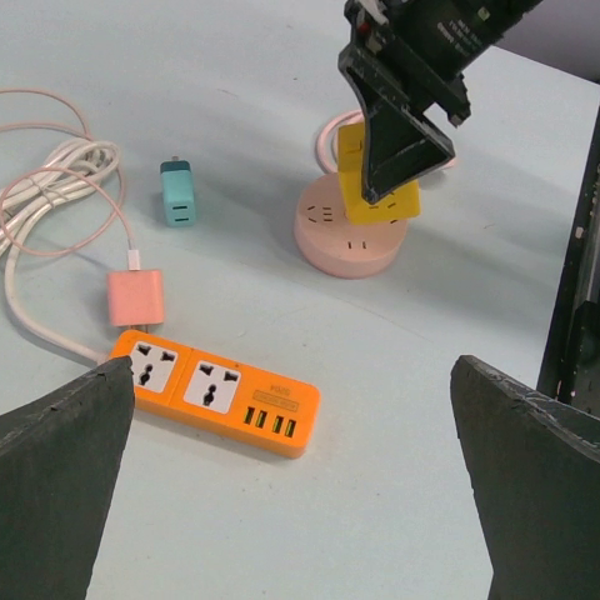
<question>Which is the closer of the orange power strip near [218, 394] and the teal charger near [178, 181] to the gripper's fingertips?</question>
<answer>the orange power strip</answer>
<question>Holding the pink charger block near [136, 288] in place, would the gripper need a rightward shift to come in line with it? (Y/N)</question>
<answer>N</answer>
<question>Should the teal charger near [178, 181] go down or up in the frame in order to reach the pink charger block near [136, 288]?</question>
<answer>down</answer>
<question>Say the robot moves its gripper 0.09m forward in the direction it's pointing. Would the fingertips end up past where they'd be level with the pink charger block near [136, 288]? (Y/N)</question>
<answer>N</answer>
